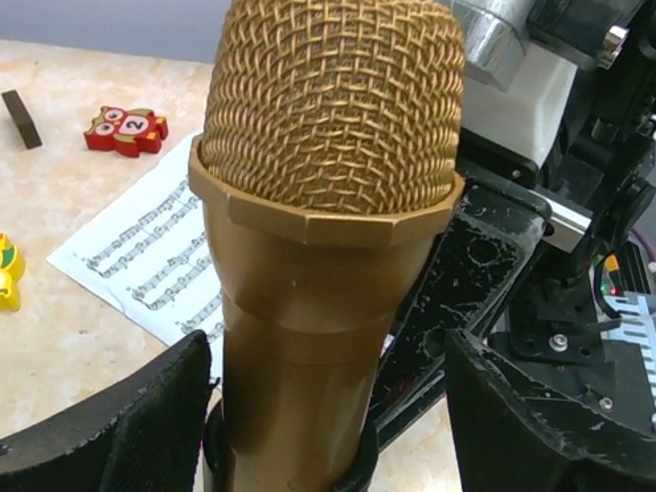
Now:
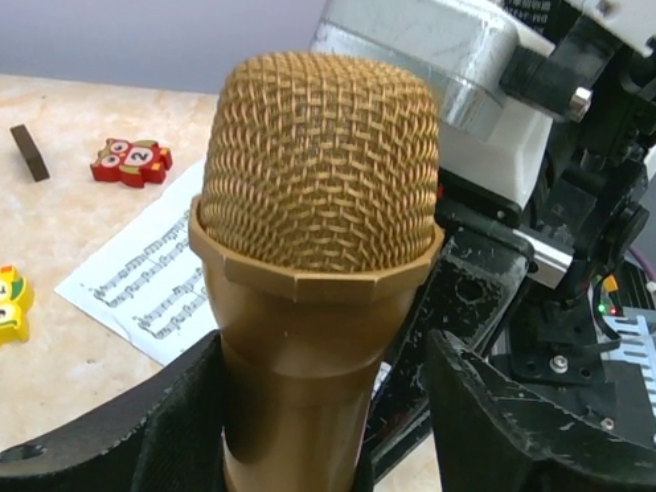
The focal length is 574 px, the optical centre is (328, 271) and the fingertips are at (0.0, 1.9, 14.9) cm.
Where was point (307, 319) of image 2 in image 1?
[317, 267]
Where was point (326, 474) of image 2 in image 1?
[330, 439]
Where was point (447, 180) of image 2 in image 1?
[461, 136]
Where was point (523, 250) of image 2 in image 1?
[540, 210]
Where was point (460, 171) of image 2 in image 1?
[475, 126]
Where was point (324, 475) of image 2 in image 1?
[328, 441]
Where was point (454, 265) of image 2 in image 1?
[467, 224]
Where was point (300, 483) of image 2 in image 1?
[304, 447]
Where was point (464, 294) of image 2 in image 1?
[477, 255]
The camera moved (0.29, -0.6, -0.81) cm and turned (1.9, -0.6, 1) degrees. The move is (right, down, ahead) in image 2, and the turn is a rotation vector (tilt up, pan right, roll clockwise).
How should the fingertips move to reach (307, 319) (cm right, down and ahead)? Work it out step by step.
Match in image 1: (317, 267)
Lens distortion: small
With the camera's turn undone = (317, 267) rotated by (-1.9, 0.6, -1) degrees = (323, 286)
Parallax in y = 286 − 319 = -33 px
Pixels from centre = 286 − 271 = 15 px
Depth = (focal length × move down − pixels from centre × move ahead) / parallax = (574 × (-0.6) − 15 × (-0.81)) / (-33) = (-344.4 − (-12.15)) / (-33) = -332.25 / (-33) = 10.1 cm
Right of the camera = (x − centre x) × depth / focal length = (307 − 328) × 10.1 / 574 = -0.4 cm
Down from the camera = (y − centre y) × depth / focal length = (319 − 271) × 10.1 / 574 = 0.8 cm
Offset = (right, down, depth) − fingertips = (-0.4, 0.8, 10.1) − (0.0, 1.9, 14.9) = (-0.4, -1.1, -4.8) cm
Would closing now pinch that exact spot? no
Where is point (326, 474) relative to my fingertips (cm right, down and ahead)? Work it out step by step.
Match in image 1: (330, 439)
Lens distortion: small
With the camera's turn undone = (330, 439) rotated by (-1.9, 0.6, -1) degrees = (339, 460)
Parallax in y = 460 − 474 = -14 px
Pixels from centre = 460 − 271 = 189 px
Depth = (focal length × move down − pixels from centre × move ahead) / parallax = (574 × (-0.6) − 189 × (-0.81)) / (-14) = (-344.4 − (-153.09)) / (-14) = -191.31 / (-14) = 13.7 cm
Right of the camera = (x − centre x) × depth / focal length = (326 − 328) × 13.7 / 574 = 0.0 cm
Down from the camera = (y − centre y) × depth / focal length = (474 − 271) × 13.7 / 574 = 4.8 cm
Offset = (right, down, depth) − fingertips = (0.0, 4.8, 13.7) − (0.0, 1.9, 14.9) = (0.0, 2.9, -1.2) cm
Would closing now pinch that exact spot? maybe
